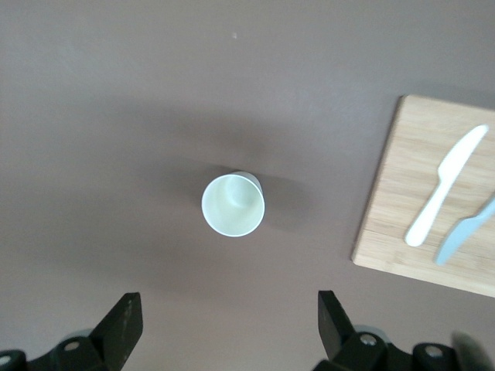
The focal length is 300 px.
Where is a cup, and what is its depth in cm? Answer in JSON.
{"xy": [233, 202], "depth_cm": 42.7}
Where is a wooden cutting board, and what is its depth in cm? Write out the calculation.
Position in the image: (428, 125)
Edges: (422, 280), (463, 105)
Size in the image = sqrt((463 - 422)^2 + (280 - 105)^2) = 180 px
True size ≈ 23.7 cm
Depth = focal length * true size / size in the image = 300 * 23.7 / 180 = 39.5 cm
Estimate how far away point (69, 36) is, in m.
0.41
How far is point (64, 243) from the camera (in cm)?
48.5
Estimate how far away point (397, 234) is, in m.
0.41
